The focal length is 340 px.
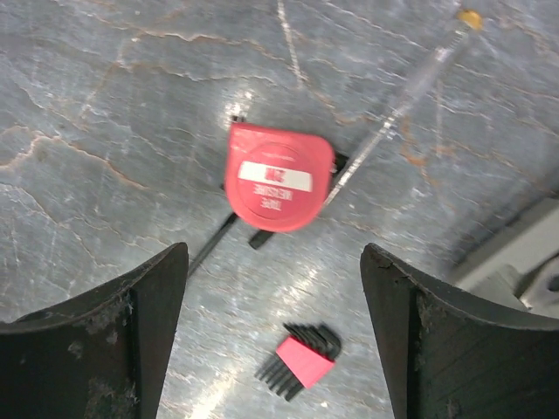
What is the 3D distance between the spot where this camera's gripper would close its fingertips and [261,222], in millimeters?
49

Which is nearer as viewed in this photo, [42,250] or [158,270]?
[158,270]

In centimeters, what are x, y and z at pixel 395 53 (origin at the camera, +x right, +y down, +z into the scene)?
(6.5, -8.7, 18.7)

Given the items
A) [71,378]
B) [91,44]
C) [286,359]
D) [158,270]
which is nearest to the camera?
[71,378]

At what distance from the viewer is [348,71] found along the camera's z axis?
0.19 m

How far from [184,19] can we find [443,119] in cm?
15.8

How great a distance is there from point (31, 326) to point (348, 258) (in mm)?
180

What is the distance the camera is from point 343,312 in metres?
0.23

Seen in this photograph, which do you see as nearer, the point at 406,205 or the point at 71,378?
the point at 71,378

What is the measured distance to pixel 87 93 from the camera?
0.21 meters

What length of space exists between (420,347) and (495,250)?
0.13m

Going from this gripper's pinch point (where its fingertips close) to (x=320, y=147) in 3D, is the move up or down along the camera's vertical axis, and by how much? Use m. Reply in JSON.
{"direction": "up", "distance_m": 0.052}

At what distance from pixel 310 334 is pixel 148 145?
163 mm

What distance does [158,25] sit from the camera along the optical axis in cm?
19.7

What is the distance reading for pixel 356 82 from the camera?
0.19 metres

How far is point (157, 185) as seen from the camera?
8.68 inches

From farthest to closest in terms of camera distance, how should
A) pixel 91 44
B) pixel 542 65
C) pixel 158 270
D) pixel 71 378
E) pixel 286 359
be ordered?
pixel 286 359
pixel 91 44
pixel 542 65
pixel 158 270
pixel 71 378

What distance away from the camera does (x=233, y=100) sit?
20.3 centimetres

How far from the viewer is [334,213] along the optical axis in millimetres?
212

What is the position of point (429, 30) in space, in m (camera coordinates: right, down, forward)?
(0.082, -0.097, 0.183)

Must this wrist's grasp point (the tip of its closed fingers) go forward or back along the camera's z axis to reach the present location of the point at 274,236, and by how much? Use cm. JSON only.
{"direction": "forward", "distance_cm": 7.1}

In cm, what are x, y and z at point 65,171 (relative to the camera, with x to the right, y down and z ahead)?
(-14.1, -2.6, 22.5)

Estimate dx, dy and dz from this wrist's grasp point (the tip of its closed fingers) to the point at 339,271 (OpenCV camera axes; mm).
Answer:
(42, 22, 72)

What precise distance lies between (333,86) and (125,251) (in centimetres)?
17.3

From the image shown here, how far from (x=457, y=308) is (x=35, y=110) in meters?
0.26

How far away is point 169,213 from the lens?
22.4 cm
